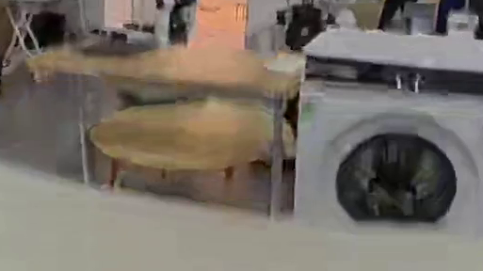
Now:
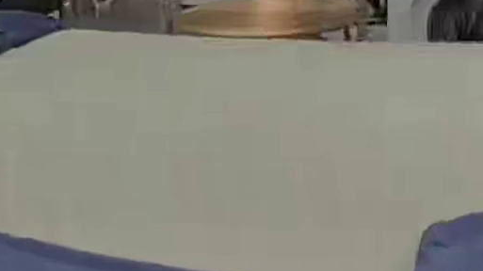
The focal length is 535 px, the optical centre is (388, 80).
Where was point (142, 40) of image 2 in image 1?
[39, 187]
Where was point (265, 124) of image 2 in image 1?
out of view
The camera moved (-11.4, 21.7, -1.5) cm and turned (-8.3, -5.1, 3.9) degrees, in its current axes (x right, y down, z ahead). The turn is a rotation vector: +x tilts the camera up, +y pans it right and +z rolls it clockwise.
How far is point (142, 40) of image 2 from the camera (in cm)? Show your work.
Same point in image 1: (39, 187)
Lens distortion: too large to triangulate
Depth by eye ≈ 109.5 cm
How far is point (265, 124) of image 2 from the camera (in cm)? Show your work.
Same point in image 1: out of view, so can't triangulate
Depth by eye ≈ 68.9 cm
